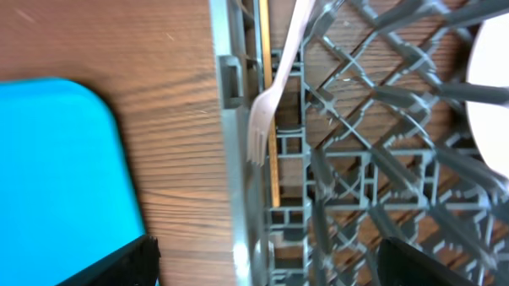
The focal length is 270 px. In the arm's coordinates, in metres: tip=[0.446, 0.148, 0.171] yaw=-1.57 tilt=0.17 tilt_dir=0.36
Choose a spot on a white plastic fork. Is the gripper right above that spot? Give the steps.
White plastic fork: at (274, 84)
Spot straight below the gripper: (279, 145)
Gap right in the image ~ -0.003 m
Gap up in the image ~ 0.053 m
Image right, in the arm's axes = (cos(yaw), sin(yaw)) = (cos(-1.57), sin(-1.57)) = (0.001, -1.000)
Image up, in the arm's axes = (-sin(yaw), cos(yaw)) = (1.000, 0.001)
Move = gap right * image right + gap up * image up = -0.003 * (0.001, -1.000) + 0.053 * (1.000, 0.001) = (0.053, 0.003) m
Target = tip + move = (0.446, 0.148) + (0.053, 0.003) = (0.499, 0.151) m
Length of the move = sqrt(0.053**2 + 0.003**2) = 0.053 m
Lined up (within 0.02 m)? 0.053 >= 0.02, so no
